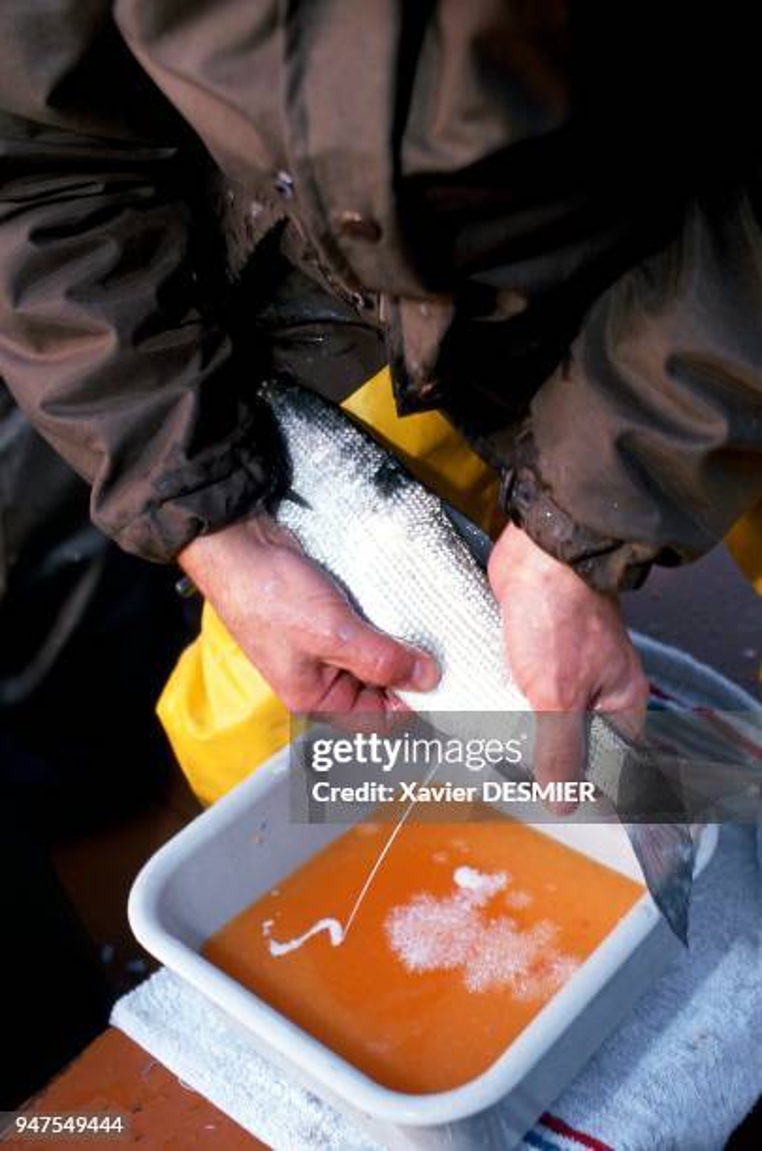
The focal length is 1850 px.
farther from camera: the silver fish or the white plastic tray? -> The silver fish
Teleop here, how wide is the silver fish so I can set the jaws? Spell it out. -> Ten centimetres
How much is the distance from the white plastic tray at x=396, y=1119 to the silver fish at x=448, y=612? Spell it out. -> Thirty-five centimetres
